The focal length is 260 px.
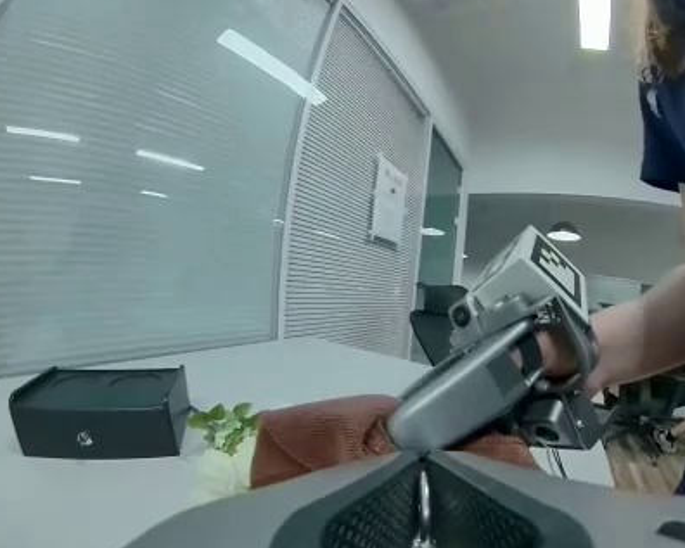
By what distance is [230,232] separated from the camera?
895 millimetres

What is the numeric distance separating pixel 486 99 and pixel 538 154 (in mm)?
958

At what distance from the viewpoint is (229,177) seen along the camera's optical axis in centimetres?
87.9

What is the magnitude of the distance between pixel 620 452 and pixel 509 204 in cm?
261.1

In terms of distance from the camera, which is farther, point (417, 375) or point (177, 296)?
point (177, 296)

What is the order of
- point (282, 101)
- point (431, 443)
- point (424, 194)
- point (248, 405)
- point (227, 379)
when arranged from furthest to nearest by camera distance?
point (424, 194), point (282, 101), point (227, 379), point (248, 405), point (431, 443)

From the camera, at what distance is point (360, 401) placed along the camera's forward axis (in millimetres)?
114

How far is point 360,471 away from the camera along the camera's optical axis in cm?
7.7

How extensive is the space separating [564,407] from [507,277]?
0.313ft

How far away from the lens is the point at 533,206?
7.679ft

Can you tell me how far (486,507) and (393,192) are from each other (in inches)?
63.91

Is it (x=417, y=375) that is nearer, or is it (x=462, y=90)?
(x=417, y=375)

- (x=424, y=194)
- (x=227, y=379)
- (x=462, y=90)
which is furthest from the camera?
(x=462, y=90)

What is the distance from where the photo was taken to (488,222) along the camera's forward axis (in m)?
2.688

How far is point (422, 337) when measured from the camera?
956 millimetres

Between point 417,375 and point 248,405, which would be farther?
point 417,375

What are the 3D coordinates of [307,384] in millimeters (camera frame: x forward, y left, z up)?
(547, 85, -236)

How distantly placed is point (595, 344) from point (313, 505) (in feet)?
0.577

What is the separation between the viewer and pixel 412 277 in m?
1.779

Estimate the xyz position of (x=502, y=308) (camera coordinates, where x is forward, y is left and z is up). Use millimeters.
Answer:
(147, -103, -20)

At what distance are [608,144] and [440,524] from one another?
3285 millimetres

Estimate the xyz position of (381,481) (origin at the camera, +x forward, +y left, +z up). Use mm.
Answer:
(68, -9, -67)

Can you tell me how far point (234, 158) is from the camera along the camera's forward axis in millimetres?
884
